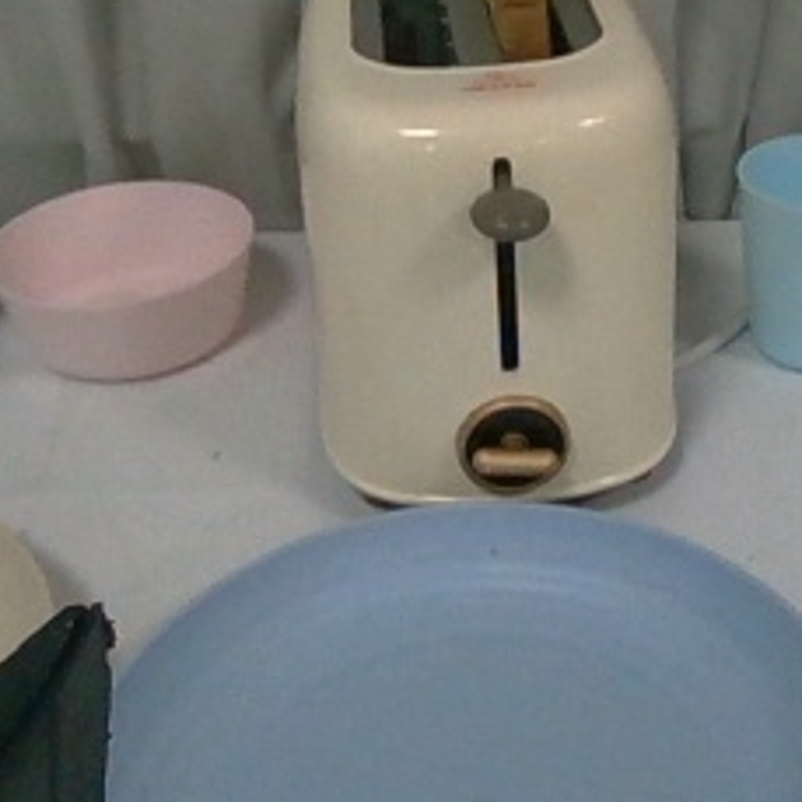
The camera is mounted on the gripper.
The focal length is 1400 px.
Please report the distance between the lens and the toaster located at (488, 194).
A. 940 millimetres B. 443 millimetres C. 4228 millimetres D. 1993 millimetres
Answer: B.
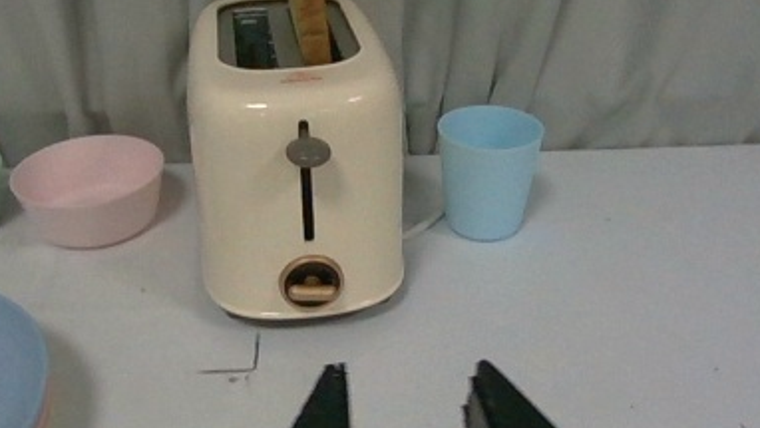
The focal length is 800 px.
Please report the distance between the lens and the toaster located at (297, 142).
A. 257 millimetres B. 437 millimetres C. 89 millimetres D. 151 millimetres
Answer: B.
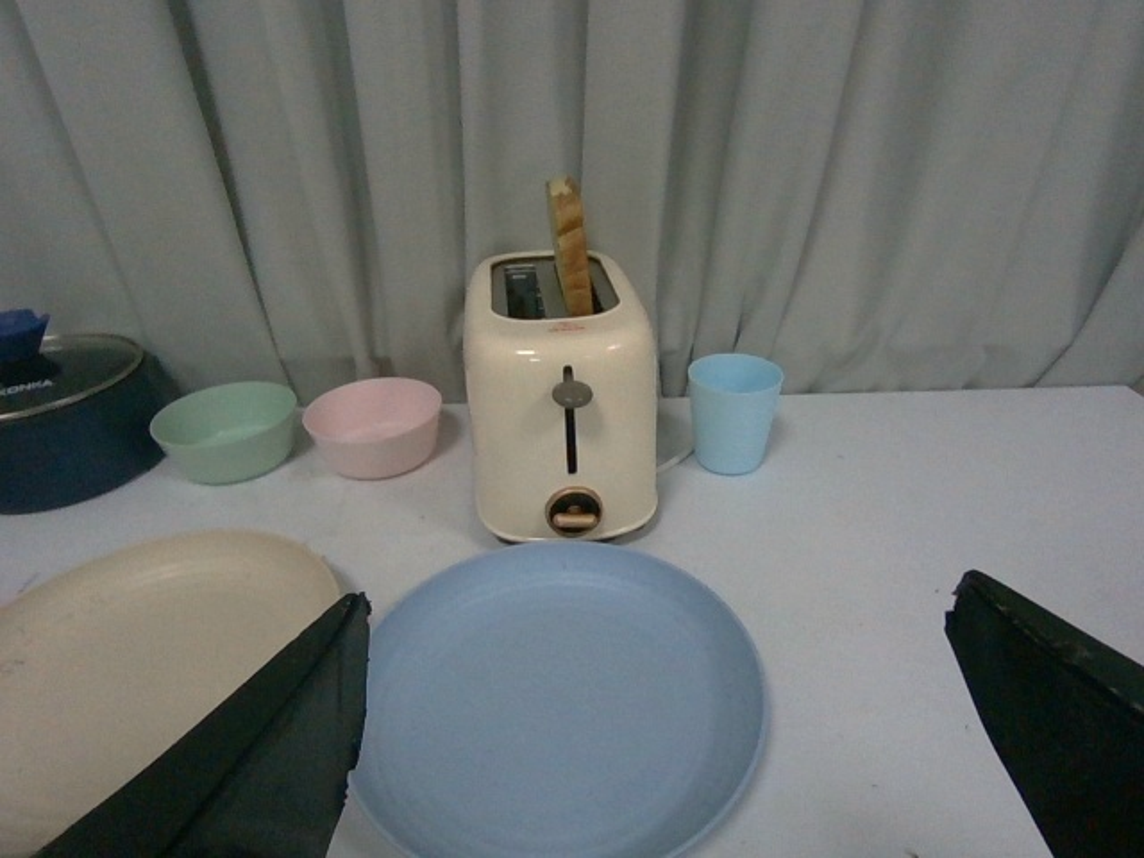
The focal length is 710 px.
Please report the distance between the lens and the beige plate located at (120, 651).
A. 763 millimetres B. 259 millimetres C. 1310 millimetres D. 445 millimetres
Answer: D.
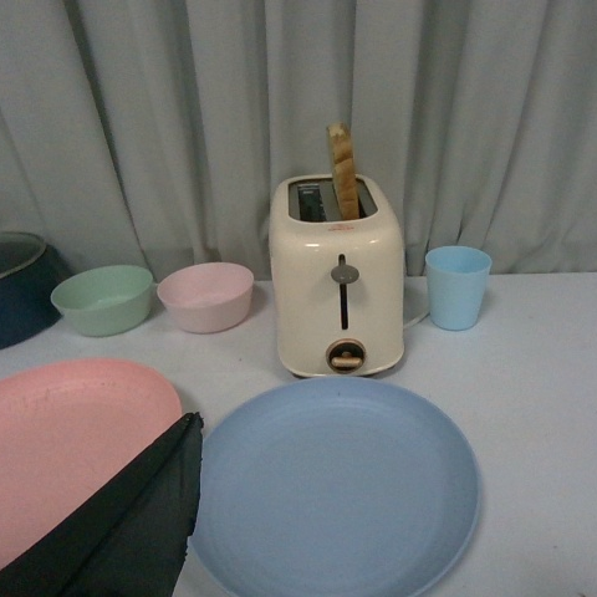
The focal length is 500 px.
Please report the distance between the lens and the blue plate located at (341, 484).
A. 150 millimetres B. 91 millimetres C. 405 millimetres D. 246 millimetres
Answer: C.
